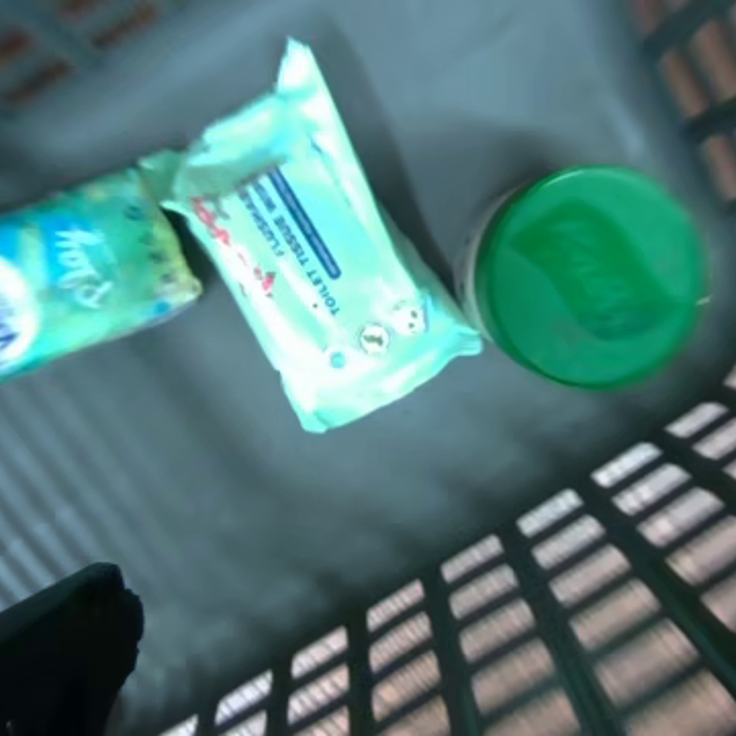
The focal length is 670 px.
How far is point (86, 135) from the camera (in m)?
0.251
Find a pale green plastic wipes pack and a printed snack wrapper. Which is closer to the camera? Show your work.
Pale green plastic wipes pack: pixel (354, 317), depth ≈ 25.0 cm
Printed snack wrapper: pixel (64, 274), depth ≈ 22.2 cm
Depths: 22.2 < 25.0
Answer: printed snack wrapper
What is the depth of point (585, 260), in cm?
19.2
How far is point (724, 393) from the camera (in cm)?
26.7
